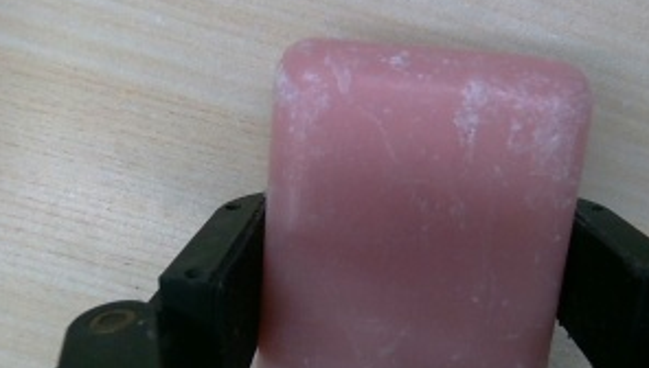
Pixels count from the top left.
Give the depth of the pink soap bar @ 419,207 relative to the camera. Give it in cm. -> approx. 7.1 centimetres
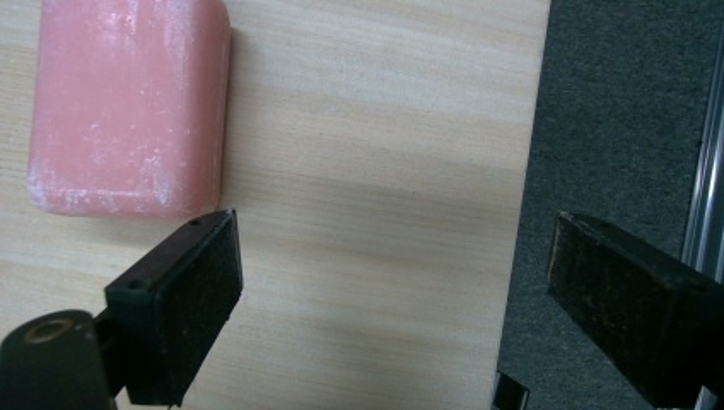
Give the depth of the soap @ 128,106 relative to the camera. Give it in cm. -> approx. 11.1 centimetres
